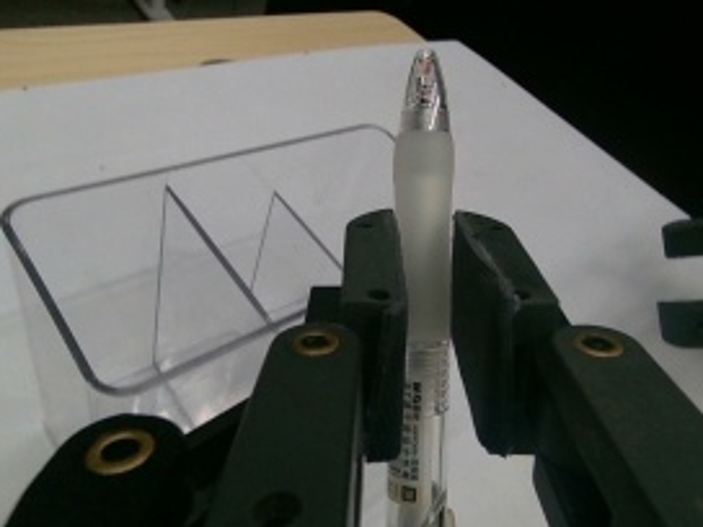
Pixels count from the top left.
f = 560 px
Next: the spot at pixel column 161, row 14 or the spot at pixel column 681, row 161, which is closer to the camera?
the spot at pixel column 681, row 161
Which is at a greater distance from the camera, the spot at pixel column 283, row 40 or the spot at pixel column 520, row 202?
the spot at pixel column 283, row 40
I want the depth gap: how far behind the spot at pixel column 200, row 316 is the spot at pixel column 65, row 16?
130.2cm
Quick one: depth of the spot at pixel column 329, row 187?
21.7cm
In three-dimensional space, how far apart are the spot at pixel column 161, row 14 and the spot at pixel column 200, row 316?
160.9cm
